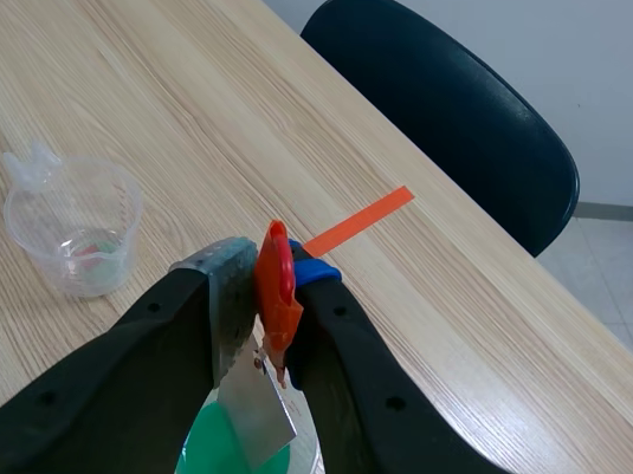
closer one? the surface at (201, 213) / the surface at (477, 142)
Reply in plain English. Weighing the surface at (201, 213) against the surface at (477, 142) for camera distance, the nearer is the surface at (201, 213).
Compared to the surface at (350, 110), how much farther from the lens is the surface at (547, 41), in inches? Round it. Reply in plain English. The extra depth of the surface at (547, 41) over the surface at (350, 110) is 17 inches.
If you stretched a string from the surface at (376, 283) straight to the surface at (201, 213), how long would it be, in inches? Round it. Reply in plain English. The vector from the surface at (376, 283) to the surface at (201, 213) has a length of 7 inches.
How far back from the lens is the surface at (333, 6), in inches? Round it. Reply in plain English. Measured from the camera, the surface at (333, 6) is 25 inches away.
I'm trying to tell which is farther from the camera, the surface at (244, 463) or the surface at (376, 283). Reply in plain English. Comparing how far the surface at (244, 463) and the surface at (376, 283) are from the camera, the farther is the surface at (376, 283).
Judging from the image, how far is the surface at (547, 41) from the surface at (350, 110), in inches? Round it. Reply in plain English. Between the surface at (547, 41) and the surface at (350, 110), the distance is 27 inches.
